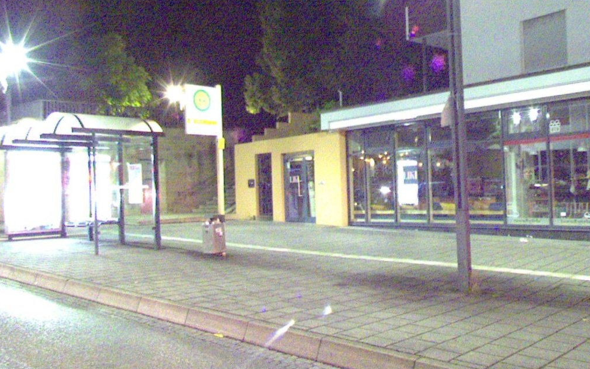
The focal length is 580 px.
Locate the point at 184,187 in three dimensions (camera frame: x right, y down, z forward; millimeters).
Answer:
(-4523, 90, 24418)

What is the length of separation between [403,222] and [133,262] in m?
7.45

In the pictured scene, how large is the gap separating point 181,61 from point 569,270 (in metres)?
57.0

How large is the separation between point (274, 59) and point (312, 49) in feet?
7.83

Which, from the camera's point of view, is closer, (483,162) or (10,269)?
(10,269)

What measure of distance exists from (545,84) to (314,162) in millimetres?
7705

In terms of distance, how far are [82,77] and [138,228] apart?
17004 millimetres

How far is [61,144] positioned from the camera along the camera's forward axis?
14.3 m

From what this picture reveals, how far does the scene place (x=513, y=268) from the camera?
8628mm

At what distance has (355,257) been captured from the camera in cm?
1044

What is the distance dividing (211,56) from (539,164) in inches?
2199

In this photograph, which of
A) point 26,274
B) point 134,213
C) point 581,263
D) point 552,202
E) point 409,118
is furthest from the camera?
point 134,213

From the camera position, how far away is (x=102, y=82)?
32.4 meters

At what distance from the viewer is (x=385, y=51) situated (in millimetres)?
25927

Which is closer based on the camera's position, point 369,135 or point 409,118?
point 409,118

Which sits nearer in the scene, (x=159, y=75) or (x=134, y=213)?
(x=134, y=213)

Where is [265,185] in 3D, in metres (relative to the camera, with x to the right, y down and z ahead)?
(-1.04, 0.02, 21.23)

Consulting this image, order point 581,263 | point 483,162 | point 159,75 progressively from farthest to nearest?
point 159,75 → point 483,162 → point 581,263

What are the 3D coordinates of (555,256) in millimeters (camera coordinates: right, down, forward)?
(4334, 1166, 9444)

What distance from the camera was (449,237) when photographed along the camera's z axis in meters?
13.1

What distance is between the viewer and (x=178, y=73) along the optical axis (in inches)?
2409

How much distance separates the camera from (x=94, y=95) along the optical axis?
107ft

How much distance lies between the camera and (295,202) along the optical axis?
1939cm
